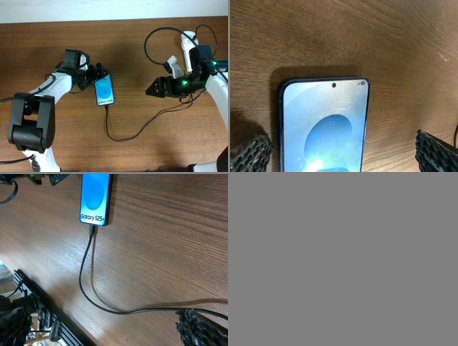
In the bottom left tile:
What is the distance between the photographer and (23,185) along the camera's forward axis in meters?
0.49

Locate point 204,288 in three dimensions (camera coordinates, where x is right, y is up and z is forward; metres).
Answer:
(0.118, -0.037, 0.210)

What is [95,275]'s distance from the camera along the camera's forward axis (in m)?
0.34

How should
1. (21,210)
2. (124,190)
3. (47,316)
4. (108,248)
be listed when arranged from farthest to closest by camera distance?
(21,210), (47,316), (108,248), (124,190)

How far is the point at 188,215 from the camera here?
20.9 cm

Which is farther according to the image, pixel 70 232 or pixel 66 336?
pixel 66 336

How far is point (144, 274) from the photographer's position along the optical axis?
0.26 metres

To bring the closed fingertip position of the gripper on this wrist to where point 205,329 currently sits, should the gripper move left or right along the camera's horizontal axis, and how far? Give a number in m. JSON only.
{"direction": "right", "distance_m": 0.050}

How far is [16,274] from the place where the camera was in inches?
23.24

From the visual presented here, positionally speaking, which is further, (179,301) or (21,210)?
(21,210)

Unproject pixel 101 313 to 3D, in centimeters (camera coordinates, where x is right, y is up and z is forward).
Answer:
(-2.7, -11.9, 34.1)

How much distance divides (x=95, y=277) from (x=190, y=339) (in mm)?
264

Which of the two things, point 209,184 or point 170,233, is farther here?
point 170,233

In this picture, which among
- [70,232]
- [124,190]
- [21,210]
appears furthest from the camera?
[21,210]

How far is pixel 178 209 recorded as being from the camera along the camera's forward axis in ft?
0.70

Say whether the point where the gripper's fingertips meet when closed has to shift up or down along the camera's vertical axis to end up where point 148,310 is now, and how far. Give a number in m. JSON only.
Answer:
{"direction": "down", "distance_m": 0.050}

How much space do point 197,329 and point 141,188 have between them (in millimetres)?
218

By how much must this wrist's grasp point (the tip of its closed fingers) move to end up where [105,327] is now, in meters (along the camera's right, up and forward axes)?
(-0.013, -0.116, 0.247)

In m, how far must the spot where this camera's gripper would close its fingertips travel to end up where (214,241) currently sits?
0.17

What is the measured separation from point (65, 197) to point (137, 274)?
0.822ft

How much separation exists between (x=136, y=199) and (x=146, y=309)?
184 millimetres

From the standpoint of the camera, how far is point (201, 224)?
201 millimetres

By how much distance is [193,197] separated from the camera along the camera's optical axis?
0.20m

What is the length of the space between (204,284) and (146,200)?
5.70 inches

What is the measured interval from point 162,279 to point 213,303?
0.231 feet

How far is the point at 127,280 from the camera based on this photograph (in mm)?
285

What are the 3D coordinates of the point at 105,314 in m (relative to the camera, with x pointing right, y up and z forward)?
(-0.019, -0.117, 0.334)
